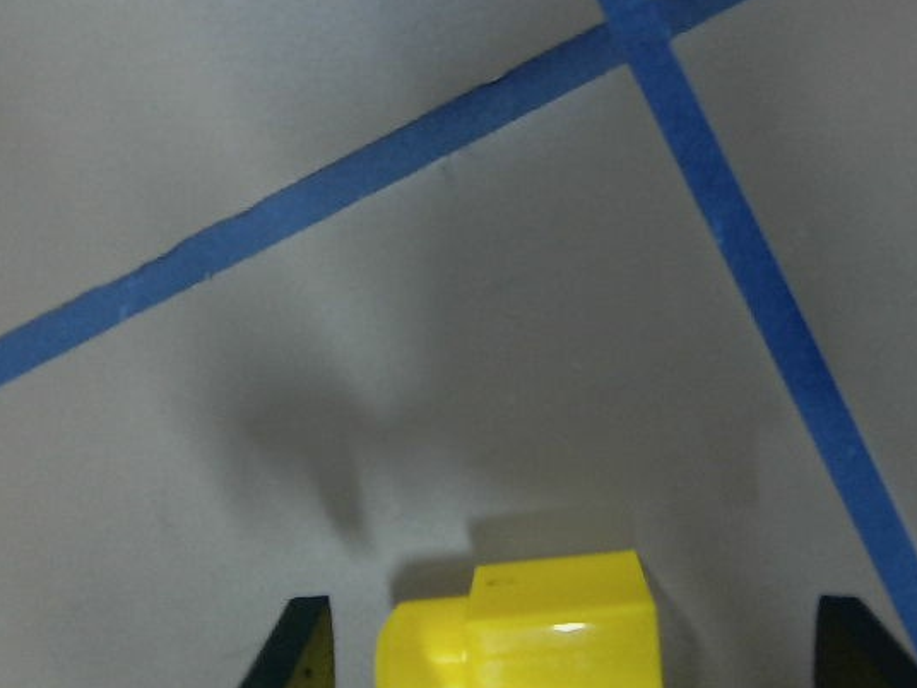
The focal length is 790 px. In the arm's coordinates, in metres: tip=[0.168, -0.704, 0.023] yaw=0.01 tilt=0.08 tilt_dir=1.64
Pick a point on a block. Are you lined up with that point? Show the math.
Block: pixel (524, 647)
Spot straight below the gripper: (579, 609)
Error right in the picture ≈ -0.011 m
Error up in the picture ≈ -0.005 m
Picture right, in the arm's axes = (cos(yaw), sin(yaw)) = (cos(0.01), sin(0.01)) = (1.000, 0.010)
Picture up, in the arm's axes = (-sin(yaw), cos(yaw)) = (-0.010, 1.000)
Move = error right × picture right + error up × picture up = -0.011 × (1.000, 0.010) + (-0.005) × (-0.010, 1.000) = (-0.011, -0.005) m
Goal = tip + move = (0.168, -0.704) + (-0.011, -0.005) = (0.157, -0.709) m
Distance to move = √((-0.011)² + (-0.005)²) = 0.012 m
Lined up (within 0.02 m)? 0.012 < 0.02, so yes
